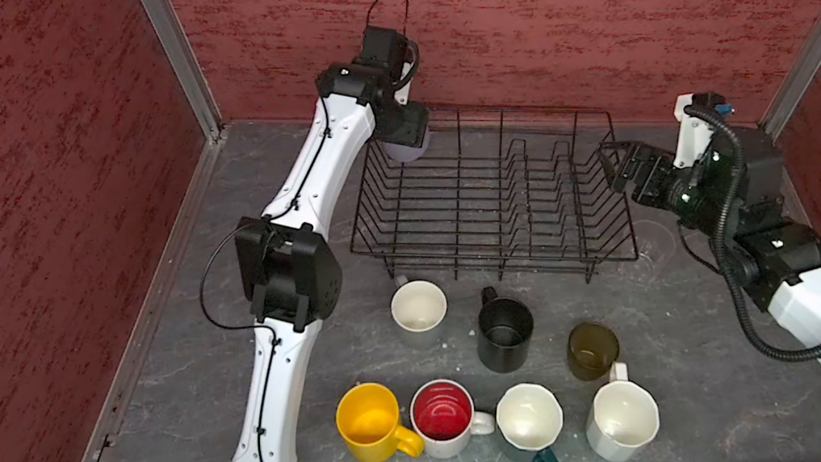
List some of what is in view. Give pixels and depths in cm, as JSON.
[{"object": "black mug", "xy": [504, 325], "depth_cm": 91.3}, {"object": "white mug green handle", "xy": [530, 416], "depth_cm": 82.5}, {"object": "white mug red inside", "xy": [444, 413], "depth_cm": 85.6}, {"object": "yellow mug", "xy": [368, 415], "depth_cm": 84.0}, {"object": "white mug grey outside", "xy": [416, 304], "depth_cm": 90.9}]
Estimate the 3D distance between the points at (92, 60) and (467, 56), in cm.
62.1
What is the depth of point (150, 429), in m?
0.843
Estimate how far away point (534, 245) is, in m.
1.026
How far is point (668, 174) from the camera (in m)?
0.684
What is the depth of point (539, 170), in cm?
114.4
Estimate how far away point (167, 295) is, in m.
1.002
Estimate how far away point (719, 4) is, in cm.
105.3
